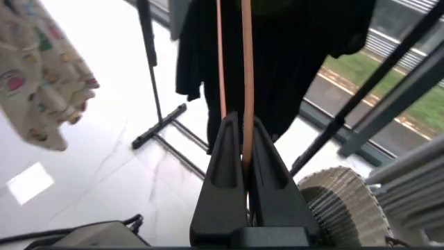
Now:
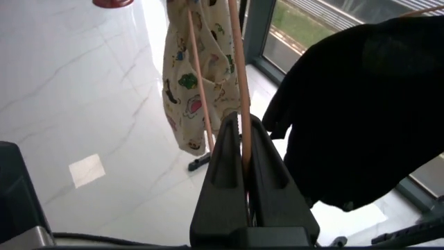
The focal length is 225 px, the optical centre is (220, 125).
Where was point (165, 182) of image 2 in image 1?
[110, 165]
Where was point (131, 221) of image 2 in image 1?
[80, 208]
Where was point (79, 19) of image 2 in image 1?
out of view
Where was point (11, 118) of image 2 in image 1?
out of view
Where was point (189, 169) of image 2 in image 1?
[134, 148]
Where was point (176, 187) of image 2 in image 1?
[123, 167]
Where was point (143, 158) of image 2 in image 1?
[83, 147]
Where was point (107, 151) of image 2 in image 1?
[39, 147]
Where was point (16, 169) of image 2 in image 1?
out of view
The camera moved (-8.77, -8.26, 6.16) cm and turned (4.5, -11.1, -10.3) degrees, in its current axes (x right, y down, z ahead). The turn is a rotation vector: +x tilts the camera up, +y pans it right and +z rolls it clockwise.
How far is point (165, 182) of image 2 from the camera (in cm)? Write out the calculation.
Match in image 1: (110, 165)
Lens distortion: small
With the camera's turn undone = (110, 165) rotated by (-4.5, 11.1, 10.3) degrees = (152, 164)
Parallax in y = 164 − 182 = -18 px
Pixels from centre = 164 − 125 = 39 px
Depth = (focal length × move down − pixels from centre × move ahead) / parallax = (225 × (-8.26) − 39 × 6.16) / (-18) = (-1858.5 − 240.24) / (-18) = -2098.74 / (-18) = 116.6 cm
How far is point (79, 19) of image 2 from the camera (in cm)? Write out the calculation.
Match in image 1: out of view, so can't triangulate
Estimated depth ≈ 202.7 cm
